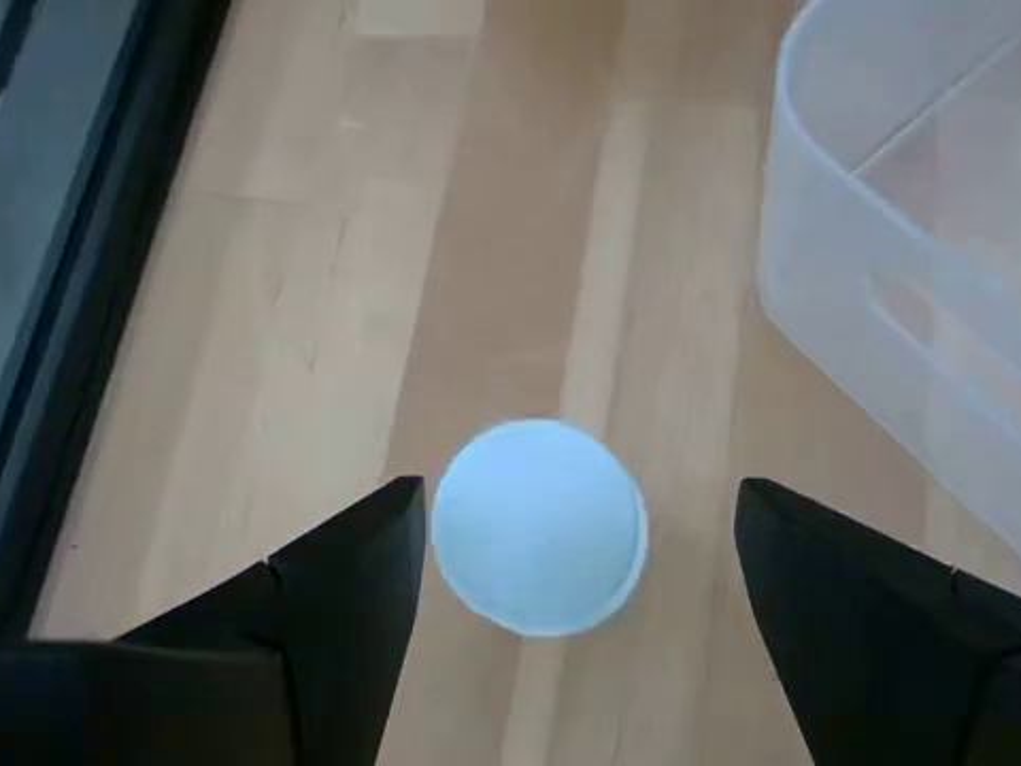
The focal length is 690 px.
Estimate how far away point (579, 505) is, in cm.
11.3
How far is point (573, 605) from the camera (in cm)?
11.0
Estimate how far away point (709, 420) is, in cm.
18.1
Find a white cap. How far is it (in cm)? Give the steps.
Location: (541, 518)
Edges: (539, 420), (539, 635)
Span in the image = 635 - 420 = 215 px
Real span ≈ 3.5 cm
Distance = focal length * real span / span in the image = 690 * 3.5 / 215 = 11.2 cm
